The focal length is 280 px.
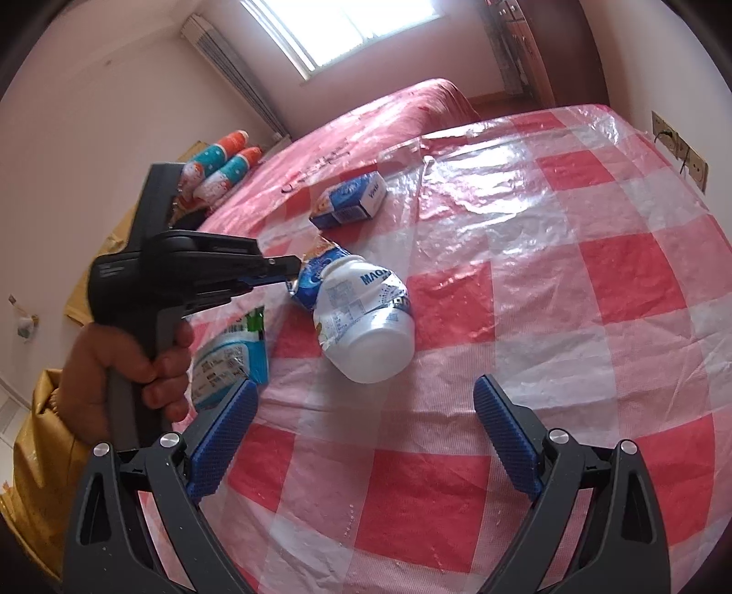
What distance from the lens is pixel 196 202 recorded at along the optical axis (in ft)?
5.705

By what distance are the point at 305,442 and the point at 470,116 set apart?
5.067ft

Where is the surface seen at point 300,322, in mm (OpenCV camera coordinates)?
(-55, 16, 223)

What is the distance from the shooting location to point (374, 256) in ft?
0.730

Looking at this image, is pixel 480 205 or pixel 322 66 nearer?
pixel 480 205

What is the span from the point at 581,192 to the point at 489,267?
0.096 metres

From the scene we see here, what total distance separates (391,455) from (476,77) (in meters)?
2.552

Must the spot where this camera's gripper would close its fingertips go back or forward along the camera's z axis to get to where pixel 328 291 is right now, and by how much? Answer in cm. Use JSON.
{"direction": "forward", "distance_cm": 3.0}

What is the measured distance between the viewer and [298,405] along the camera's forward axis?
17.0cm

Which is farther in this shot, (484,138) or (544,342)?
(484,138)

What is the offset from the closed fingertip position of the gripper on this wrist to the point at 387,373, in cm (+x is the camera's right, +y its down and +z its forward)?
(0.9, 0.0, 1.3)

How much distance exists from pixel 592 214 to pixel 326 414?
0.682ft

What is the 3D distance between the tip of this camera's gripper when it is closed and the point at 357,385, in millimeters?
30

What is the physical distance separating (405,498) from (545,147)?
0.926 ft

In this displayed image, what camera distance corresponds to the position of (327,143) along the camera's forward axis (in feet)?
3.531

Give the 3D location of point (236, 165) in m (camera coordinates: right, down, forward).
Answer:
(-1.003, -1.041, 1.789)

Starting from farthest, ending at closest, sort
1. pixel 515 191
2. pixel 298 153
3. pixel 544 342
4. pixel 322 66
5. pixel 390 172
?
pixel 322 66 → pixel 298 153 → pixel 390 172 → pixel 515 191 → pixel 544 342

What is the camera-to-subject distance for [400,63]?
5.602 ft

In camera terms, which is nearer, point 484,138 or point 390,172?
point 484,138

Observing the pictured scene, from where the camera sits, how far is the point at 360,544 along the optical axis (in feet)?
0.318

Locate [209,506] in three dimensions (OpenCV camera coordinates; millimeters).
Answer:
(-125, 160, 151)

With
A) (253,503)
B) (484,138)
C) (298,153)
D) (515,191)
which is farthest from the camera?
(298,153)

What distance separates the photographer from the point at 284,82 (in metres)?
2.070

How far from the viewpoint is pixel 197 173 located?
1573 mm

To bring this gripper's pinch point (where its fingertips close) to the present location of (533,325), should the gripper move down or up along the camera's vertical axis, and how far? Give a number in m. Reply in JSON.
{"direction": "up", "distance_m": 0.025}

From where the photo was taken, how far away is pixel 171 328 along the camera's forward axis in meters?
0.150

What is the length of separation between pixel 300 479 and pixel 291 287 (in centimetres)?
16.7
